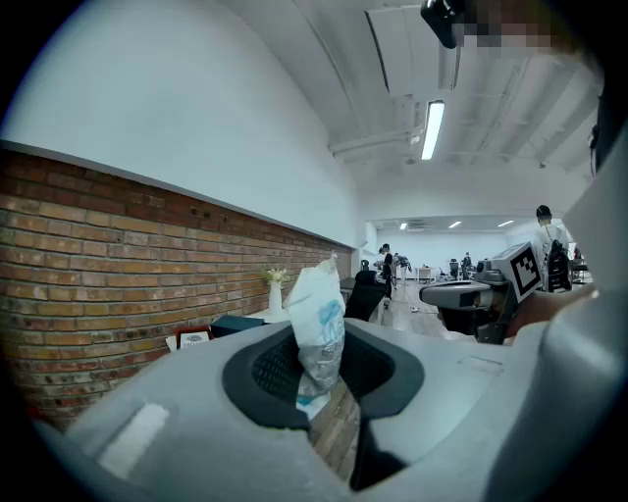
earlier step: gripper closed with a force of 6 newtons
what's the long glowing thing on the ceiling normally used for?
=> it's a light, used to brighten up the room.
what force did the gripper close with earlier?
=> 6 newtons
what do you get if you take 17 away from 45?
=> 45 minus 17 is 28.
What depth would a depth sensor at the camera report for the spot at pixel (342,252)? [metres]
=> roughly 2.85 m
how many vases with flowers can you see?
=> there's just one vase with flowers.
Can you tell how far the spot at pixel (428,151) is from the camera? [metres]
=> roughly 1.75 m
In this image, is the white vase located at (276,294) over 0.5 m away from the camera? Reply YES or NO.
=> YES
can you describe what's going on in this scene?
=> it's a fisheye view of a big indoor room with a brick wall on the left, white upper walls and a white ceiling. a crumpled whitish plastic bag or packet is right in front of the camera, near a dark gripper-like part. a few people and some furniture are further back in the room.
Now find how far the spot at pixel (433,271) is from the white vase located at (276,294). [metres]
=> roughly 6.79 m
